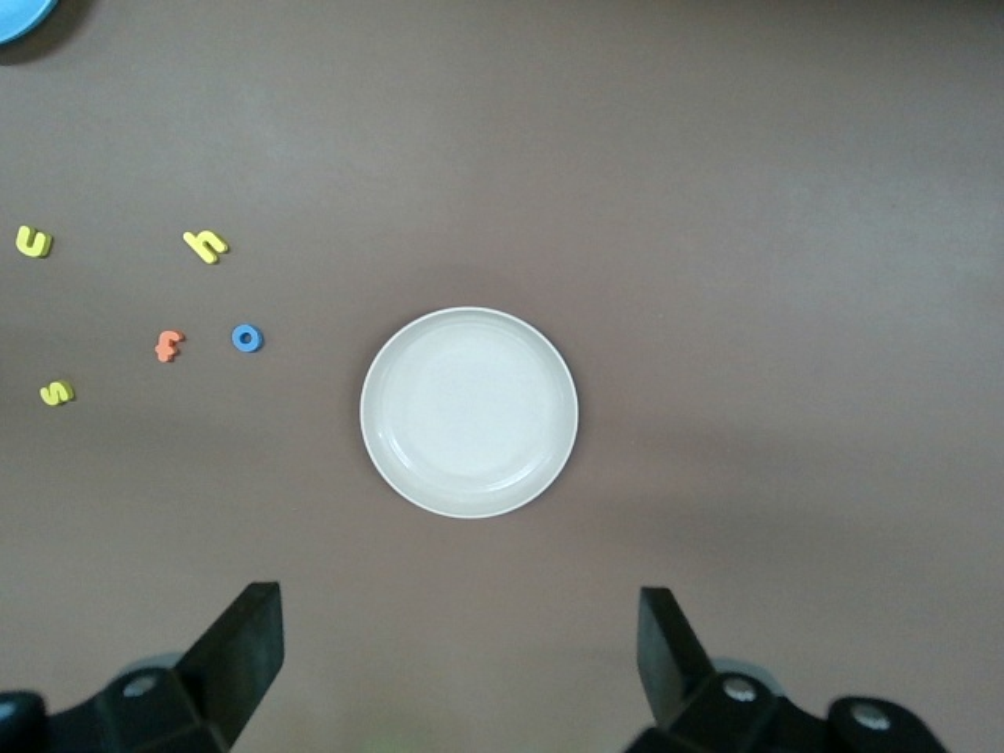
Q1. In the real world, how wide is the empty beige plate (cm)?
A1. 20.0

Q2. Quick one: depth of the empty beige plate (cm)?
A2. 57.2

